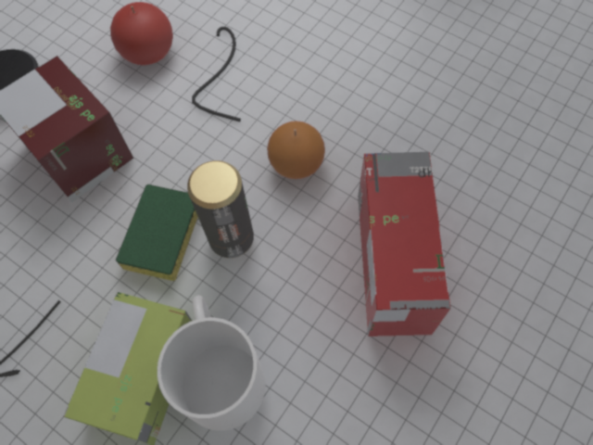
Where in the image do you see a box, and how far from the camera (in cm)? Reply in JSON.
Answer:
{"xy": [64, 127], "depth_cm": 63.6}

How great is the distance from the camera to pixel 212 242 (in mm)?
636

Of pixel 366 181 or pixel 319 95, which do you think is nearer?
pixel 366 181

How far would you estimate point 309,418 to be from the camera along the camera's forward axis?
59.3cm

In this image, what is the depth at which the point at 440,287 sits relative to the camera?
547mm

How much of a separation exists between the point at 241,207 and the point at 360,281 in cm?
16.7

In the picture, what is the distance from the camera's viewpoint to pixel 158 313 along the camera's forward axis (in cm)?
57.8

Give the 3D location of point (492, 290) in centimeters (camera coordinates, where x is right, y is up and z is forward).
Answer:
(21.6, -7.5, 64.5)

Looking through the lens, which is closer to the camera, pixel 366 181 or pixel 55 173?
pixel 366 181

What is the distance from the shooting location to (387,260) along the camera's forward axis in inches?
22.06

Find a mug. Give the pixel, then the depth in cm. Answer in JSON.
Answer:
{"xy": [211, 372], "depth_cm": 61.2}

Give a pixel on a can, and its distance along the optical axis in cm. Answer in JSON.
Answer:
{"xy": [221, 208], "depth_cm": 55.4}

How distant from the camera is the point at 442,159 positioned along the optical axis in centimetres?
71.8

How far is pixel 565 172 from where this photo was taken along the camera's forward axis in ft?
2.32

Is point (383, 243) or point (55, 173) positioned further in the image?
point (55, 173)

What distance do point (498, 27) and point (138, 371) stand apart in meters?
0.65

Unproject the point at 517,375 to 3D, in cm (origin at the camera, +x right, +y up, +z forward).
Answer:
(22.9, -15.8, 60.6)

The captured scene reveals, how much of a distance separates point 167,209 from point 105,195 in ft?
0.31

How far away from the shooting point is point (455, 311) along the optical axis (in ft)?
2.09

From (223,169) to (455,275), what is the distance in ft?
0.94
